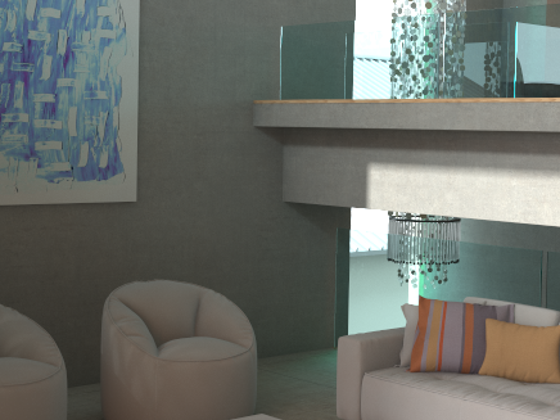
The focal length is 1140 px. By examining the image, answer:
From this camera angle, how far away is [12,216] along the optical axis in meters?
7.48

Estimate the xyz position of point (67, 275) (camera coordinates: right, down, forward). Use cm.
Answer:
(-139, 43, 774)

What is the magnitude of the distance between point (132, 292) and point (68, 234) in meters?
0.89

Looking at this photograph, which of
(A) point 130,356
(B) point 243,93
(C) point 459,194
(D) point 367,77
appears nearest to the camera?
(A) point 130,356

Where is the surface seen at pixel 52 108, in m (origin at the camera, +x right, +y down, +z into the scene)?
(-1.46, -0.66, 7.56)

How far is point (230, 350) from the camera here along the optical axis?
22.1 feet

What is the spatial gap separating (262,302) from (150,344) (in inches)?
86.5

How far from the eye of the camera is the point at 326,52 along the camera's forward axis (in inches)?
324

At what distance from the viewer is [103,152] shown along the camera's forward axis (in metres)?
7.81

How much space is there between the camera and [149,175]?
8.08 metres

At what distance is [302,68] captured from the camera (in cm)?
846

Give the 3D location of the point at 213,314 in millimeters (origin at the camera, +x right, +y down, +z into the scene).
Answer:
(-400, 639, 7116)

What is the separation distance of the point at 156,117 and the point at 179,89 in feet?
0.92

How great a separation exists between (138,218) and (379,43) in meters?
2.07

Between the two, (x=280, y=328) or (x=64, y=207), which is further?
(x=280, y=328)

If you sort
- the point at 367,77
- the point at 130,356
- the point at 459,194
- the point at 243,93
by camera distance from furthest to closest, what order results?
1. the point at 243,93
2. the point at 367,77
3. the point at 459,194
4. the point at 130,356

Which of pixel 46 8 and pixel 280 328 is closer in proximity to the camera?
pixel 46 8

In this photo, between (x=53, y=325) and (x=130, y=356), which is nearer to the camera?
(x=130, y=356)

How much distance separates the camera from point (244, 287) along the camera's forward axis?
8.66 m

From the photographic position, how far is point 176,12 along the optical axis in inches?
320

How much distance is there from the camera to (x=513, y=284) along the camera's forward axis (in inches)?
303

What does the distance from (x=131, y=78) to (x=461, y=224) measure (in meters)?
3.23

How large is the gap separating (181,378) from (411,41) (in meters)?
2.72
